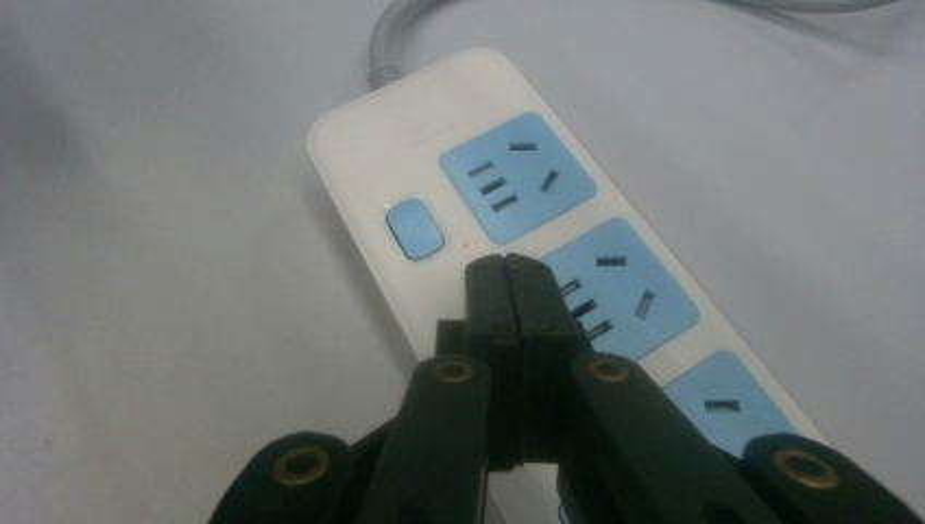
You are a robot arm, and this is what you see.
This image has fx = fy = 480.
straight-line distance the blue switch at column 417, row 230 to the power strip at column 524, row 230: 2.9 centimeters.
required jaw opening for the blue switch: 1.1 centimeters.
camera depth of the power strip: 12.7 centimeters.
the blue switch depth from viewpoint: 12.8 centimeters.
